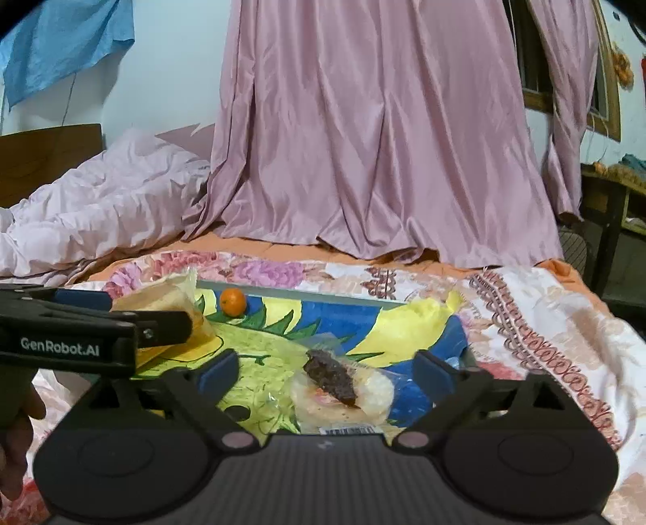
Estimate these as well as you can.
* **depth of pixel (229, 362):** 4.6in.
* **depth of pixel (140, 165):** 37.3in.
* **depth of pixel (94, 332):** 3.2in.
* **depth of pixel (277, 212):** 34.1in.
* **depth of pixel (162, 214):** 29.8in.
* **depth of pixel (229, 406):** 7.8in.
